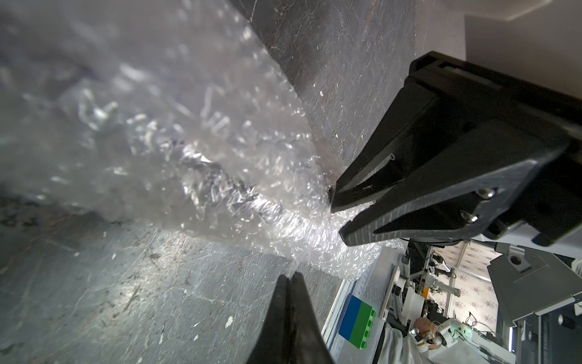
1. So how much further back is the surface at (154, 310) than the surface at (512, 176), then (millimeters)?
41 mm
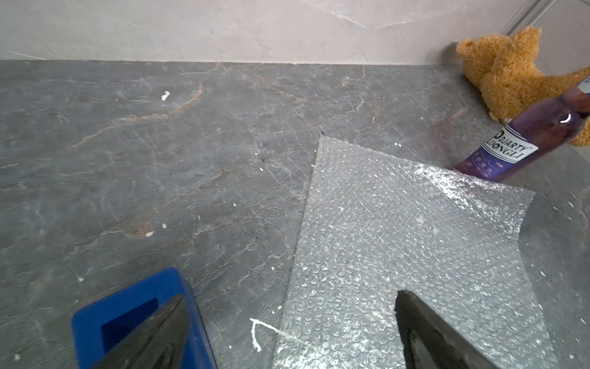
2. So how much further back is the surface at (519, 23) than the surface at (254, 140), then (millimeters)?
239 mm
